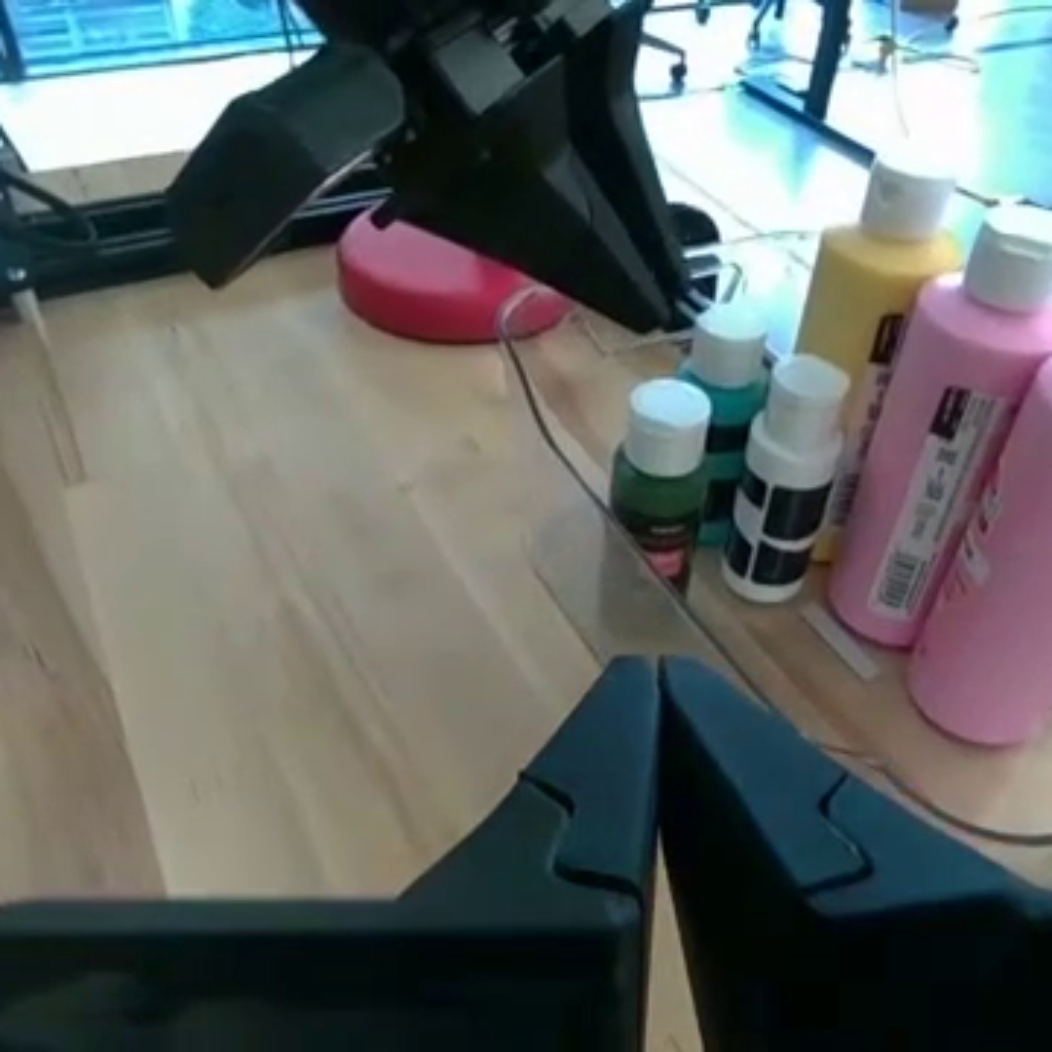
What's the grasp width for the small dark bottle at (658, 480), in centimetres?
about 3.2 cm

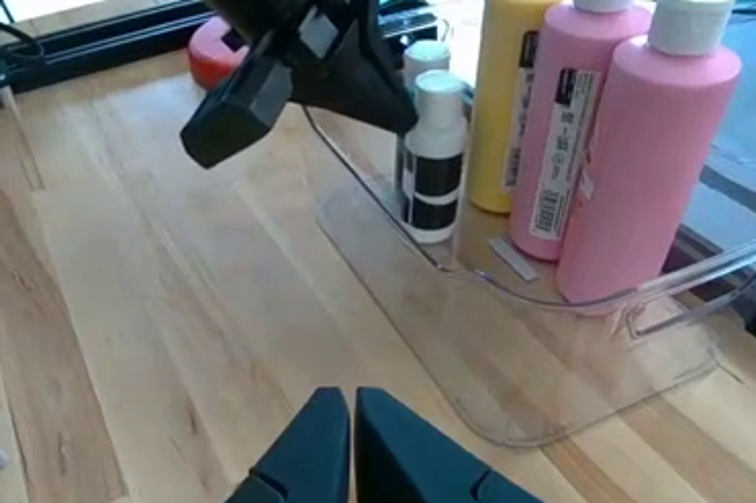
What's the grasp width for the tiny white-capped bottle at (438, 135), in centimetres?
about 3.3 cm

